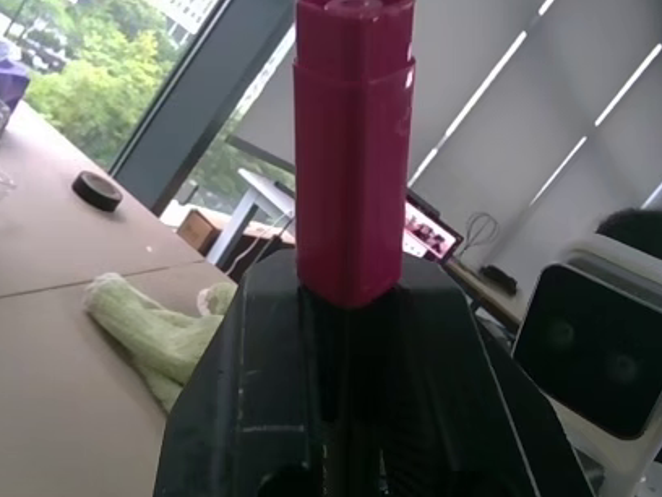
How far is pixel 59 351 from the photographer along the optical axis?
0.39 metres

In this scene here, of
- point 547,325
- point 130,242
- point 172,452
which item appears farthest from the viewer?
point 130,242

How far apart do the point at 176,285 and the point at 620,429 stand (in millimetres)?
501

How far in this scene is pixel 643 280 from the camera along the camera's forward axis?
17.1 centimetres

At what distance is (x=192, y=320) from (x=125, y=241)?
0.18 metres

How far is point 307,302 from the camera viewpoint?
74mm

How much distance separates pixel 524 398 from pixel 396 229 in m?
0.02

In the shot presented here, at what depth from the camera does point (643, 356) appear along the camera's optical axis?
165 millimetres

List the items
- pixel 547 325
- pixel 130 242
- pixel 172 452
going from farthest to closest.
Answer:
1. pixel 130 242
2. pixel 547 325
3. pixel 172 452

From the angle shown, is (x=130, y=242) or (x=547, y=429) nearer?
(x=547, y=429)

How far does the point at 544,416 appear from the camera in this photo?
65 millimetres

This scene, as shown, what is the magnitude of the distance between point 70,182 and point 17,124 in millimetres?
109

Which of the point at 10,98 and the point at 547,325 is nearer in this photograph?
the point at 547,325

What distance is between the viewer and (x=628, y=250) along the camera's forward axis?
17.9 cm

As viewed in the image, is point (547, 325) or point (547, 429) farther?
point (547, 325)

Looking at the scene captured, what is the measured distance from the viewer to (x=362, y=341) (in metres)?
0.07

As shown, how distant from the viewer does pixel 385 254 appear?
0.239 ft

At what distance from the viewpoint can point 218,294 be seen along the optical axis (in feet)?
1.79

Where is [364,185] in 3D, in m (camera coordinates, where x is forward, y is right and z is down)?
(0.067, 0.003, -0.007)

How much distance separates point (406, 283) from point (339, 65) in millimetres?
28

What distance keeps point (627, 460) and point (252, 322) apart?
0.482 feet

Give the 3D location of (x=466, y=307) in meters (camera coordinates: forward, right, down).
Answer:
(0.076, 0.016, 0.007)

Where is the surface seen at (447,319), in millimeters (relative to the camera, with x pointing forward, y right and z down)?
(73, 13, 8)
